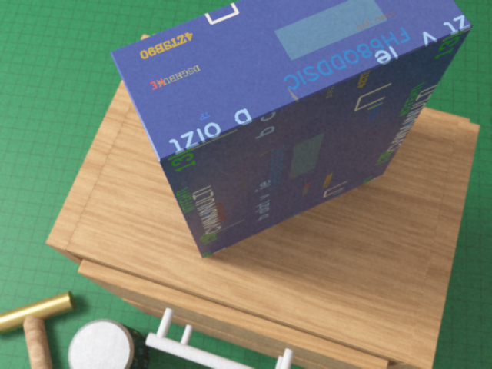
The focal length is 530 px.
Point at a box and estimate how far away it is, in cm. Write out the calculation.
Location: (284, 102)
Opposite edges: (156, 155), (465, 17)
Apparent span = √((465 − 156)² + (155 − 17)²) = 338 px
Real span ≈ 16.0 cm
Depth = focal length × real span ÷ apparent span = 530 × 16.0 ÷ 338 = 25.1 cm
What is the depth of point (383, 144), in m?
0.358
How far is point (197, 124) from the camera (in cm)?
23.7
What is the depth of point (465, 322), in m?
0.706
